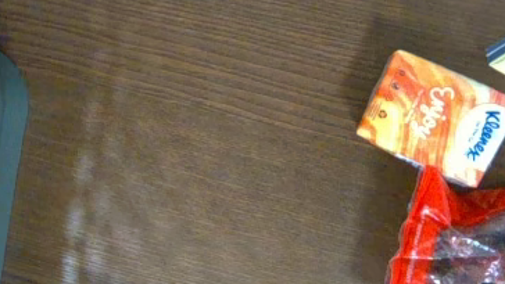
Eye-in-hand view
Prompt: What does the orange pack at <437, 118> measure across? Measure in centimeters. Format: JSON
Response: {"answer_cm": 7.5}

